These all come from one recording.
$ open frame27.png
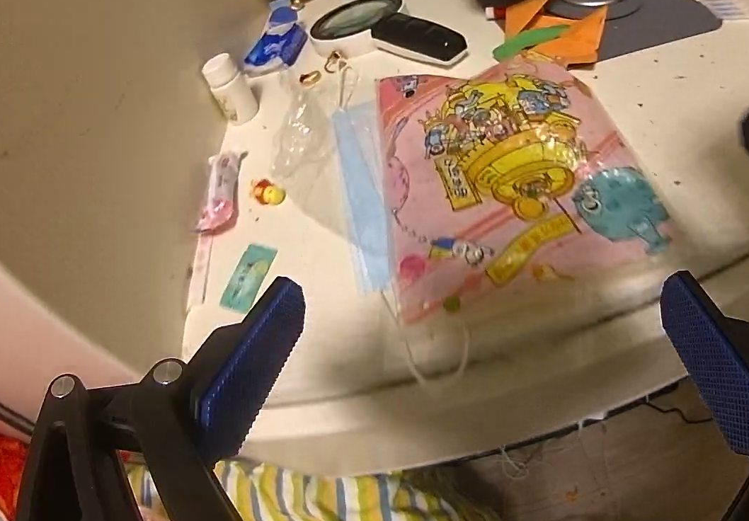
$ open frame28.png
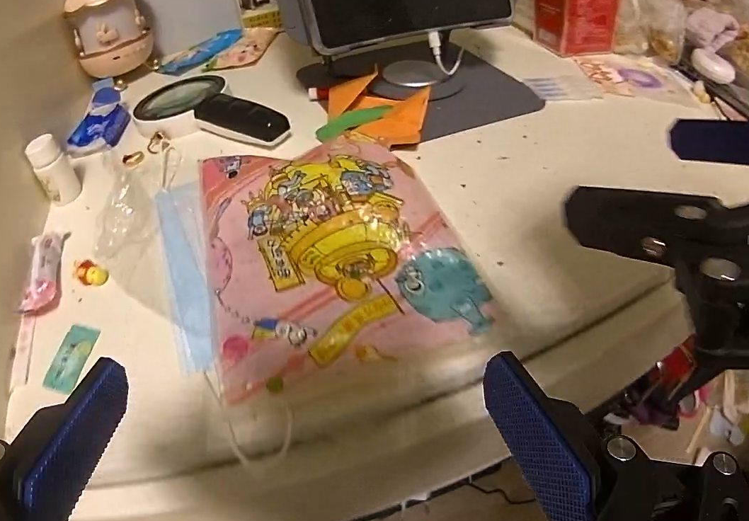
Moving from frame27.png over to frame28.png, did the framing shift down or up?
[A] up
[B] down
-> [A]
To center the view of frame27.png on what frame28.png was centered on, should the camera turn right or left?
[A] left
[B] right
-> [B]
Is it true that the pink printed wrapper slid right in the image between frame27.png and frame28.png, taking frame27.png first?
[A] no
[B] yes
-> [A]
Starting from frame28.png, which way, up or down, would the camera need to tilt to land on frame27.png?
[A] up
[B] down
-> [B]
